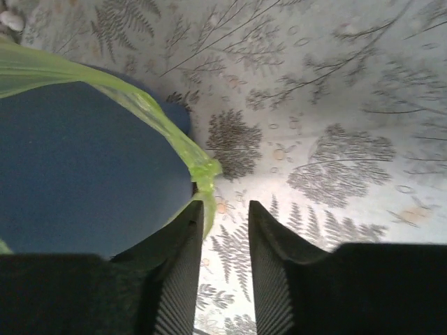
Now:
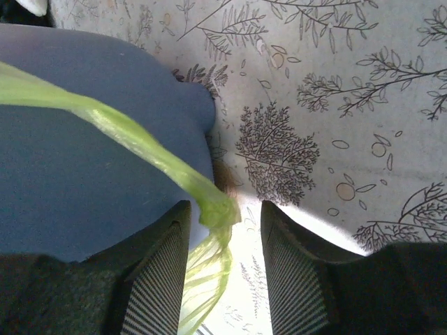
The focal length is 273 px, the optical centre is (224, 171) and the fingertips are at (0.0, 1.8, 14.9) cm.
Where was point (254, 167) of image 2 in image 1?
[220, 155]
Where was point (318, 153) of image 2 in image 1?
[262, 135]
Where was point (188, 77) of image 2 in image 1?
[168, 101]
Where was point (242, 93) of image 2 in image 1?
[209, 107]
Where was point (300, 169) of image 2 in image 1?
[251, 148]
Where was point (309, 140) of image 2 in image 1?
[255, 128]
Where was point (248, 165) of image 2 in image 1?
[215, 155]
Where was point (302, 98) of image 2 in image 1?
[248, 103]
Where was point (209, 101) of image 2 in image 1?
[185, 115]
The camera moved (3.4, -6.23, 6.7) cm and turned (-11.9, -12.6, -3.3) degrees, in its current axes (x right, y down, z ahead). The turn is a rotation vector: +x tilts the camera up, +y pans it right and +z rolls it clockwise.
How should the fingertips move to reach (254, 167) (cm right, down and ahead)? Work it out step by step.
In image 1: (220, 155)
Lens distortion: small
With the camera's turn undone = (220, 155) rotated by (11.9, 12.6, 3.3) degrees = (285, 97)
Disparity in y = 97 - 167 = -70 px
Pixels from centre = 97 - 171 = -74 px
Depth = (focal length * move down - pixels from centre * move ahead) / disparity = (273 * (-6.23) - (-74) * 6.7) / (-70) = (-1700.79 - (-495.8)) / (-70) = -1204.99 / (-70) = 17.2 cm
Right of the camera = (x - centre x) * depth / focal length = (254 - 224) * 17.2 / 273 = 1.9 cm
Down from the camera = (y - centre y) * depth / focal length = (167 - 171) * 17.2 / 273 = -0.3 cm
Offset = (right, down, depth) - fingertips = (1.9, -0.3, 17.2) - (0.0, 1.8, 14.9) = (1.9, -2.1, 2.3) cm
Is that point where the fingertips would close? no
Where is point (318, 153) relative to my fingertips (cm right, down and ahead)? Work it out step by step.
In image 1: (262, 135)
Lens distortion: small
With the camera's turn undone = (262, 135) rotated by (11.9, 12.6, 3.3) degrees = (334, 75)
Disparity in y = 75 - 153 = -78 px
Pixels from centre = 75 - 171 = -96 px
Depth = (focal length * move down - pixels from centre * move ahead) / disparity = (273 * (-6.23) - (-96) * 6.7) / (-78) = (-1700.79 - (-643.2)) / (-78) = -1057.59 / (-78) = 13.6 cm
Right of the camera = (x - centre x) * depth / focal length = (318 - 224) * 13.6 / 273 = 4.7 cm
Down from the camera = (y - centre y) * depth / focal length = (153 - 171) * 13.6 / 273 = -0.9 cm
Offset = (right, down, depth) - fingertips = (4.7, -0.9, 13.6) - (0.0, 1.8, 14.9) = (4.7, -2.7, -1.3) cm
Is that point where the fingertips would close? no
